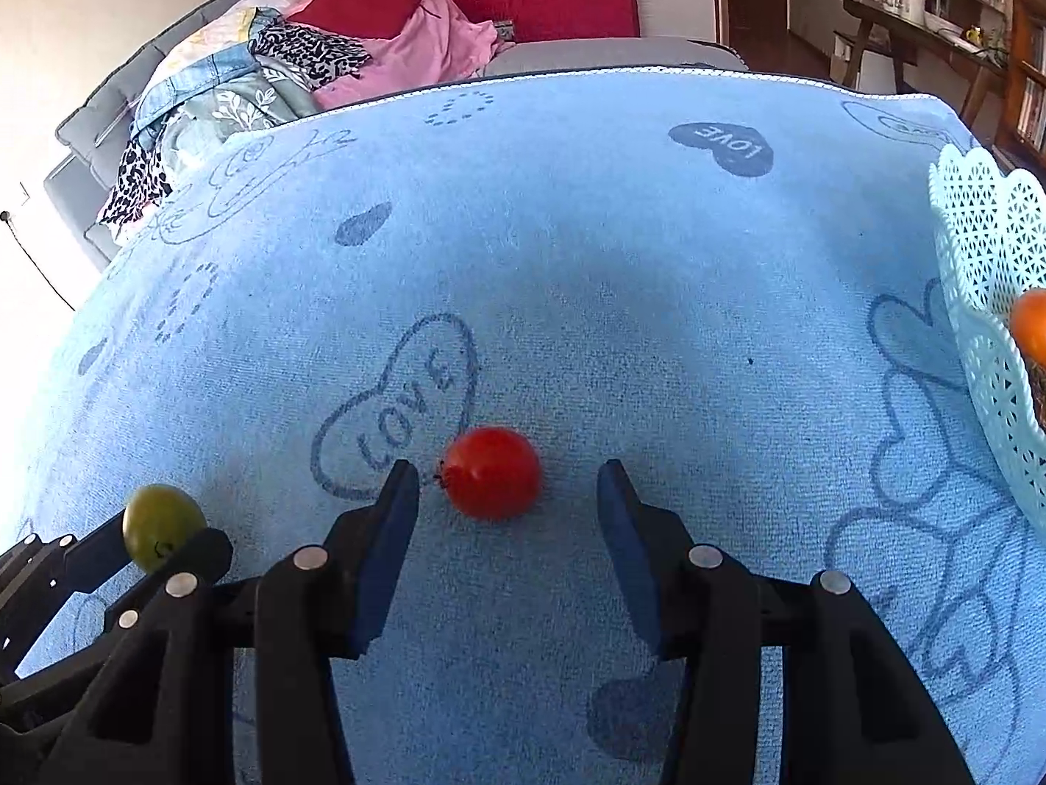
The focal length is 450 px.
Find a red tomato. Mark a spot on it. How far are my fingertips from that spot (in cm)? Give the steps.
Where the fingertips would meet: pixel (506, 483), depth ~ 12.9 cm
Red tomato: pixel (490, 472), depth ~ 11.8 cm
Ahead = object depth - fingertip depth = 11.8 - 12.9 = -1.1 cm
Right of the fingertips ~ -0.4 cm
Down from the fingertips ~ -0.6 cm
Distance = sqrt(ahead**2 + right**2 + down**2) = sqrt((-1.1)**2 + (-0.4)**2 + (-0.6)**2) = 1.3 cm
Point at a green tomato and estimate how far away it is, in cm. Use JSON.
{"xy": [162, 515], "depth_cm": 11.2}
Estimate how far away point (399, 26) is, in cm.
129.1
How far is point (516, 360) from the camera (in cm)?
16.3
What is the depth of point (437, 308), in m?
0.186
